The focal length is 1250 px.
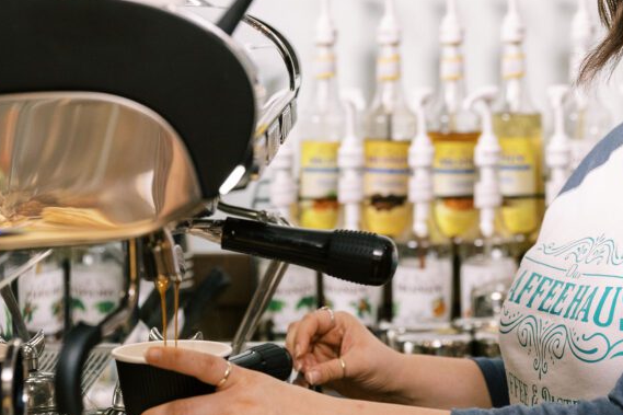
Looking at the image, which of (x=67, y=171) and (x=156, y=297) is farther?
(x=156, y=297)

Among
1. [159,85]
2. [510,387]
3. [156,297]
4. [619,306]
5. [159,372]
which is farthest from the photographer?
[156,297]

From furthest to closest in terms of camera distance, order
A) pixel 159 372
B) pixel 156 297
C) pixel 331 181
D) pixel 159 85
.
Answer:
pixel 331 181 → pixel 156 297 → pixel 159 372 → pixel 159 85

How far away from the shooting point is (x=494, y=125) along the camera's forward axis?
202cm

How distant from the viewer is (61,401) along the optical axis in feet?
2.49

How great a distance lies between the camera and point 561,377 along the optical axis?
118 cm

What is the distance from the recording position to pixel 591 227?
122 cm

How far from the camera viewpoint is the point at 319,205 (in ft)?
6.40

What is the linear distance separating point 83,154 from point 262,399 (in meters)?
0.26

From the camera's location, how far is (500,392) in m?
1.41

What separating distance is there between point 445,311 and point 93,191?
121 cm

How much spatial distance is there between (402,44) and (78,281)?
0.66 meters

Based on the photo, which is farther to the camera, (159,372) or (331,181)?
(331,181)

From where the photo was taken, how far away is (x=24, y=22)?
0.70 m

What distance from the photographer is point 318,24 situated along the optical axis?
6.38 feet

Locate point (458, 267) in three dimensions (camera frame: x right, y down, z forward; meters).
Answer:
(0.23, 0.10, 1.98)

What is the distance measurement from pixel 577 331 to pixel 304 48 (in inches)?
41.8

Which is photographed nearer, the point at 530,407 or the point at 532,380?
the point at 530,407

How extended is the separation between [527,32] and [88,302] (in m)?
0.83

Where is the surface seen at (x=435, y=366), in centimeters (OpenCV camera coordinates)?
(14, 17, 138)

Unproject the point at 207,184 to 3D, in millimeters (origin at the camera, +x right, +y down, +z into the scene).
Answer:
(-60, -13, 722)

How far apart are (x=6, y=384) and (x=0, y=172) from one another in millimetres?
132

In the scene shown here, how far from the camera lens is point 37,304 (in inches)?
69.8
